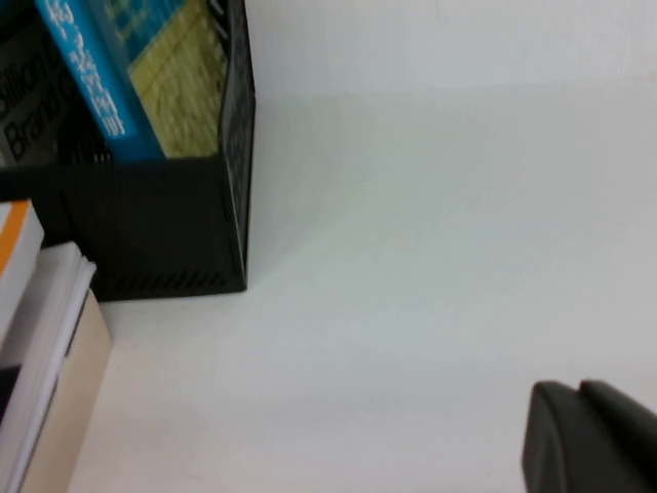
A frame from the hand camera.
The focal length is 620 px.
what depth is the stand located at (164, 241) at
349 mm.

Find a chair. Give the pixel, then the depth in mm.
No chair visible.

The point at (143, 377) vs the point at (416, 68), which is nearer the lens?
The point at (143, 377).

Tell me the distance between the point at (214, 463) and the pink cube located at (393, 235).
Not visible.

